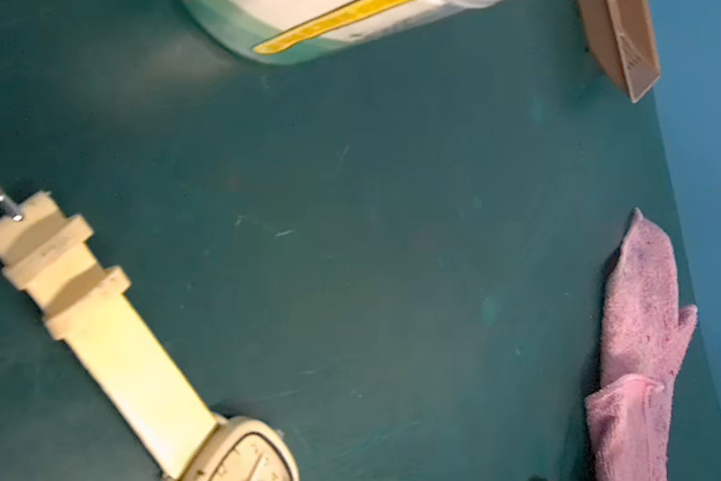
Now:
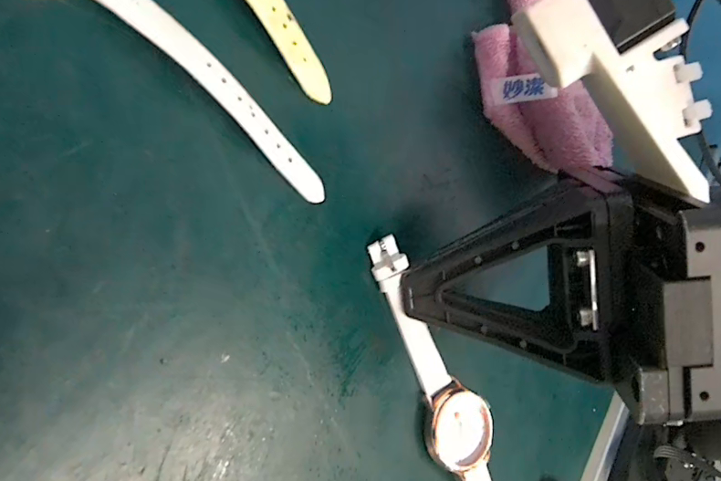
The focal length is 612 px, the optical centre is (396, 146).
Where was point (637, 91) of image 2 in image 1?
out of view
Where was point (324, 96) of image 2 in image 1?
out of view
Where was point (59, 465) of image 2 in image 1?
out of view
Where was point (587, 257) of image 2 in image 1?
out of view
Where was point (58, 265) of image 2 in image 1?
out of view
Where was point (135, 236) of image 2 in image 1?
out of view
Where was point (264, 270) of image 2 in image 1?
out of view
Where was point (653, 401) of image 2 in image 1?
out of view
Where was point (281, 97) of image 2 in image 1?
out of view
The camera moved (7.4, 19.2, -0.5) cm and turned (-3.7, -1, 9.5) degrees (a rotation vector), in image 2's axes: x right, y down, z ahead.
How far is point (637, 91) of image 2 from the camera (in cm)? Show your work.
In image 1: out of view, so can't triangulate
Depth ~ 21.0 cm
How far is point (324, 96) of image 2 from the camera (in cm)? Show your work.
In image 1: out of view, so can't triangulate
Depth ~ 23.3 cm
